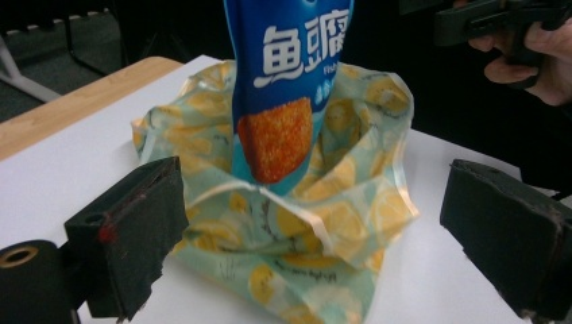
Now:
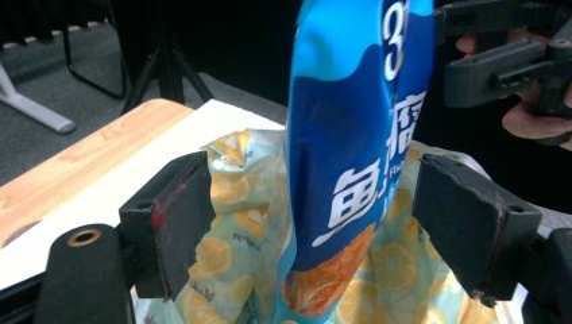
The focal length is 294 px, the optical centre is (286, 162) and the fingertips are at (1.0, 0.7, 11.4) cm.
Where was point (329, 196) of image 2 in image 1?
[261, 41]
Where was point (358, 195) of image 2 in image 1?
[283, 53]
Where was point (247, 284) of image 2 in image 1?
[222, 162]
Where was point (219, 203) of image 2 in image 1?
[204, 115]
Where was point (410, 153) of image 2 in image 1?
[348, 71]
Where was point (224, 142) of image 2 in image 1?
[209, 74]
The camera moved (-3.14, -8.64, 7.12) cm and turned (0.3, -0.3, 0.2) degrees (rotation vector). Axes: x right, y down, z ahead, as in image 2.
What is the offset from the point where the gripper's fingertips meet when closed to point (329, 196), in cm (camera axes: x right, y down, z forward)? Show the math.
In image 1: (261, 41)
Lens distortion: small
With the camera's turn undone = (261, 41) rotated by (-0.3, 0.3, -0.2) degrees = (262, 43)
Parallax in y = 43 − 196 = -153 px
Pixels from centre = 43 − 162 = -119 px
Depth = (focal length × move down − pixels from centre × move ahead) ÷ parallax = (294 × (-8.64) − (-119) × 7.12) ÷ (-153) = (-2540.16 − (-847.28)) ÷ (-153) = -1692.88 ÷ (-153) = 11.1 cm
Right of the camera = (x − centre x) × depth ÷ focal length = (329 − 286) × 11.1 ÷ 294 = 1.6 cm
Down from the camera = (y − centre y) × depth ÷ focal length = (196 − 162) × 11.1 ÷ 294 = 1.3 cm
Offset = (right, down, depth) − fingertips = (1.6, 1.3, 11.1) − (1.0, 0.7, 11.4) = (0.6, 0.6, -0.3) cm
Between the fingers? yes
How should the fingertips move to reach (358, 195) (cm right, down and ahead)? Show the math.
In image 1: (283, 53)
Lens distortion: small
With the camera's turn undone = (283, 53) rotated by (-0.3, 0.3, -0.2) degrees = (284, 55)
Parallax in y = 55 − 195 = -140 px
Pixels from centre = 55 − 162 = -107 px
Depth = (focal length × move down − pixels from centre × move ahead) ÷ parallax = (294 × (-8.64) − (-107) × 7.12) ÷ (-140) = (-2540.16 − (-761.84)) ÷ (-140) = -1778.32 ÷ (-140) = 12.7 cm
Right of the camera = (x − centre x) × depth ÷ focal length = (358 − 286) × 12.7 ÷ 294 = 3.1 cm
Down from the camera = (y − centre y) × depth ÷ focal length = (195 − 162) × 12.7 ÷ 294 = 1.4 cm
Offset = (right, down, depth) − fingertips = (3.1, 1.4, 12.7) − (1.0, 0.7, 11.4) = (2.1, 0.7, 1.3) cm
Between the fingers? maybe
